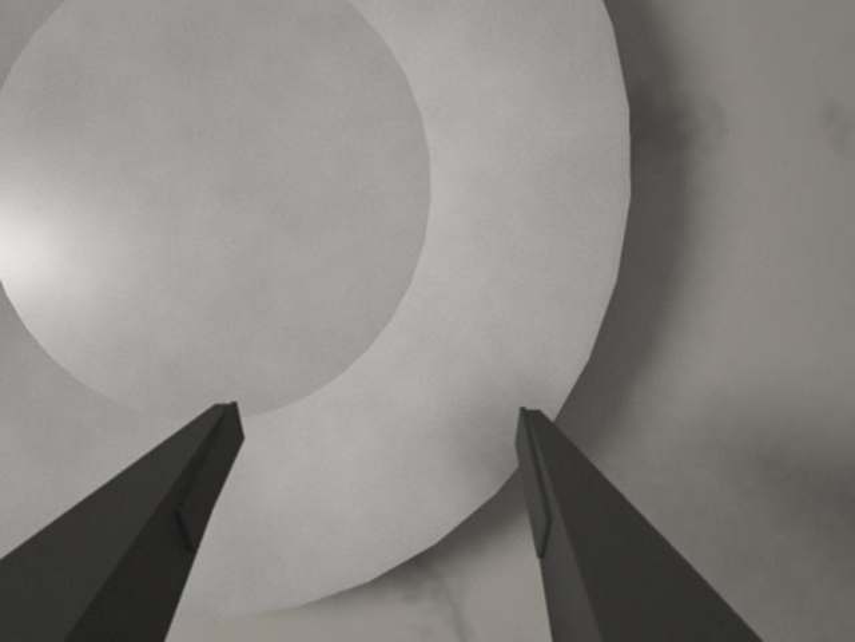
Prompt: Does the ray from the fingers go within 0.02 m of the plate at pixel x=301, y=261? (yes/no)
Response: No.

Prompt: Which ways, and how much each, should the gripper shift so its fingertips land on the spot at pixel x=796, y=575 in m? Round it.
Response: 0.13 m to the right, 0.07 m down and 0.01 m forward to reach the spot at pixel x=796, y=575.

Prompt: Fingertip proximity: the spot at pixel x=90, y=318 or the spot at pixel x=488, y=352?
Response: Should be the spot at pixel x=488, y=352.

